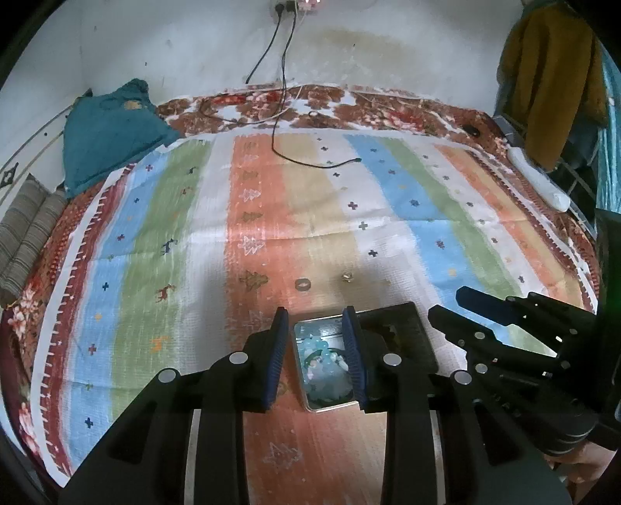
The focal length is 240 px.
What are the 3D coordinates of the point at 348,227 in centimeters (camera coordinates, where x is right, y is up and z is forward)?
(5.7, 5.0, 40.2)

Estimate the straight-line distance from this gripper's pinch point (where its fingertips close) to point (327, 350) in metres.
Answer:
0.16

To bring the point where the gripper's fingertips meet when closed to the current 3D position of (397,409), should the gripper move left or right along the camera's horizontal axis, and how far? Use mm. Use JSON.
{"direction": "right", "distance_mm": 24}

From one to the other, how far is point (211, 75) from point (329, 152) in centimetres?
65.5

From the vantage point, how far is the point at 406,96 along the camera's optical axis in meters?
0.85

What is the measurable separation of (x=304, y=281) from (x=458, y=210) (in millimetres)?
399

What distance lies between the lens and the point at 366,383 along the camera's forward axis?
0.07 metres

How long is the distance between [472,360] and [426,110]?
1085 mm

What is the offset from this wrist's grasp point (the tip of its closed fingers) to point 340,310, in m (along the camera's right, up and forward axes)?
(0.035, -0.037, 0.180)

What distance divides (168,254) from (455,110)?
1294 mm

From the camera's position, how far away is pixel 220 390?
2.44 inches

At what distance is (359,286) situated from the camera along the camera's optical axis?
33.6 cm

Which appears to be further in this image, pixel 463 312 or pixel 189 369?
pixel 463 312

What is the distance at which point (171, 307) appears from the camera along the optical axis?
0.28m

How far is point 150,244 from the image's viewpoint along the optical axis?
34.0cm

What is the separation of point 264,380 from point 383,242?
13.68 inches

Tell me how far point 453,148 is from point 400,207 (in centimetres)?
54.0

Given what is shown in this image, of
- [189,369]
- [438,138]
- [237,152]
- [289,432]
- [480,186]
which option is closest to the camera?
[289,432]

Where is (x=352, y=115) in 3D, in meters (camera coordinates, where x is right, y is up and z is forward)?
(0.137, 0.503, 0.739)

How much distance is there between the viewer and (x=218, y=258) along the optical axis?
1.102 feet

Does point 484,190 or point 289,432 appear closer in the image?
point 289,432

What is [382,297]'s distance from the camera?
32.7 centimetres

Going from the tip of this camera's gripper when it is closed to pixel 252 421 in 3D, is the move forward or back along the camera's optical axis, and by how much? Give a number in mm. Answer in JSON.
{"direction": "forward", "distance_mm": 73}

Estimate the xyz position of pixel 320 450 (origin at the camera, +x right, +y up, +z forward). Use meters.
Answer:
(0.006, -0.206, 0.192)

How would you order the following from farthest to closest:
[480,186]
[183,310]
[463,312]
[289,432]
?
[480,186], [463,312], [183,310], [289,432]

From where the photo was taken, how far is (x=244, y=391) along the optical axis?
0.222 ft

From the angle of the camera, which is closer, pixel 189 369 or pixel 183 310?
pixel 189 369
